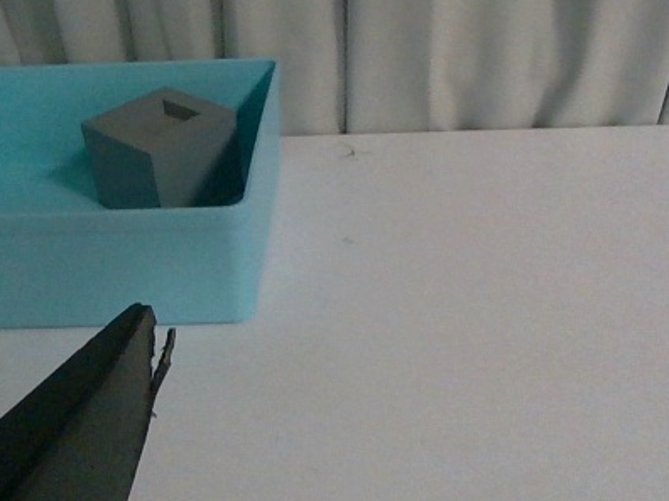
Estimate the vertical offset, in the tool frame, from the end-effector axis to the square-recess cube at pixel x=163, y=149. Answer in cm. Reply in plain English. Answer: Move 17.7 cm down.
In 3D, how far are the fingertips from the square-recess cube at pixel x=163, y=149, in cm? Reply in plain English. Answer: Estimated at 43.0 cm.
